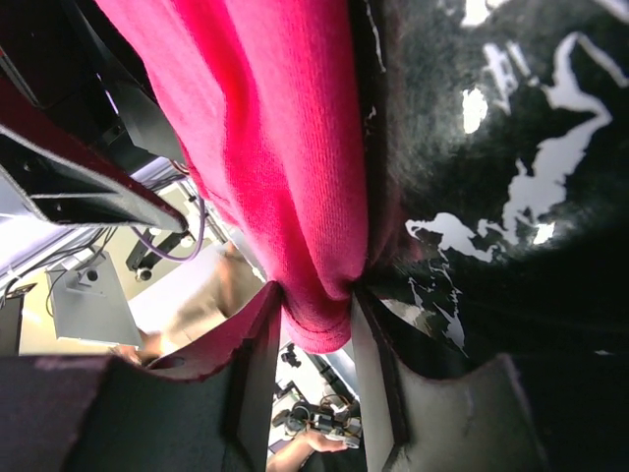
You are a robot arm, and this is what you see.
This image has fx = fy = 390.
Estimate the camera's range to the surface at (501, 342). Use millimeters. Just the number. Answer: 79
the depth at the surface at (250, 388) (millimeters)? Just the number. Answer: 78
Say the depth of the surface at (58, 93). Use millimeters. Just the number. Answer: 205
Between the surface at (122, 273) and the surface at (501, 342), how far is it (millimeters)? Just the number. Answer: 1554
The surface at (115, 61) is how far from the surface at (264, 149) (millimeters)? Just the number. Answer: 155
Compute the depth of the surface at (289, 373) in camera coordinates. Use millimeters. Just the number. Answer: 1013
